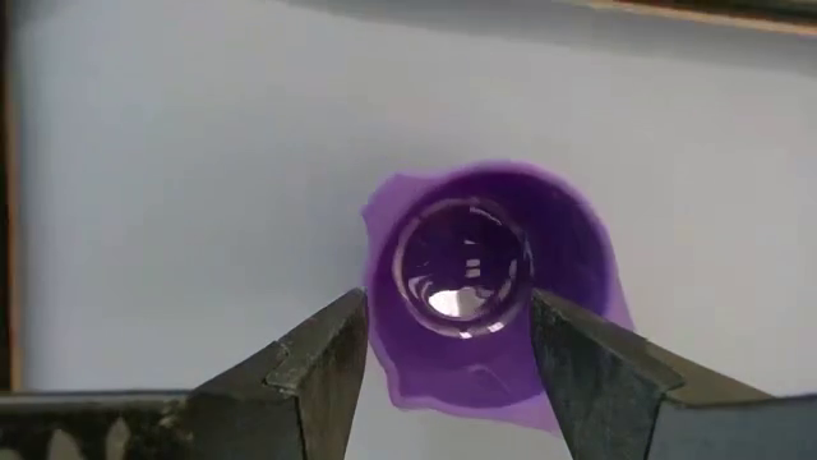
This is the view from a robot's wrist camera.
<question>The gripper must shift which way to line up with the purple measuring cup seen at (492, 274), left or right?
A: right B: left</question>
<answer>A</answer>
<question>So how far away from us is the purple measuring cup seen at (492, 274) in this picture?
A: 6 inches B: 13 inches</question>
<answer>A</answer>
